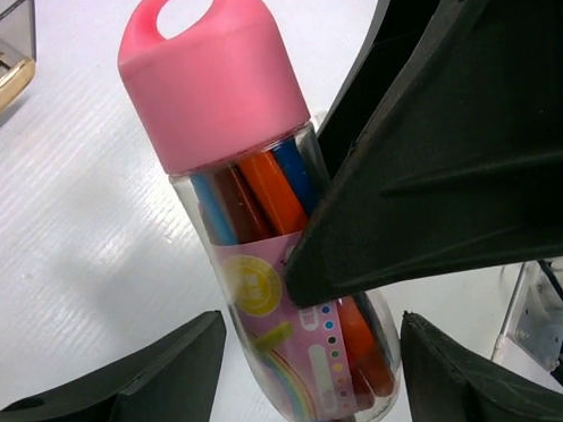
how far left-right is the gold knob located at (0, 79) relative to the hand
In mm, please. left by 176
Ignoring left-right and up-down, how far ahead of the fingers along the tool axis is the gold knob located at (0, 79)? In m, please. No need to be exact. 0.16
